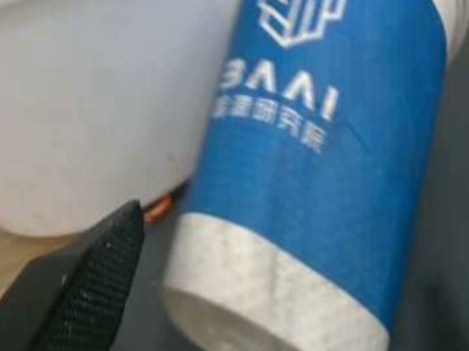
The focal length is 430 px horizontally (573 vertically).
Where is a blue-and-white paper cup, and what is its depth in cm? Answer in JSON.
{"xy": [327, 132], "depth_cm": 10.8}
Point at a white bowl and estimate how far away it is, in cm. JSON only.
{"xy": [37, 72], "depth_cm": 13.3}
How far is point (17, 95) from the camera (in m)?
0.136
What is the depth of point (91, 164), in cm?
16.3
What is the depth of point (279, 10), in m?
0.122
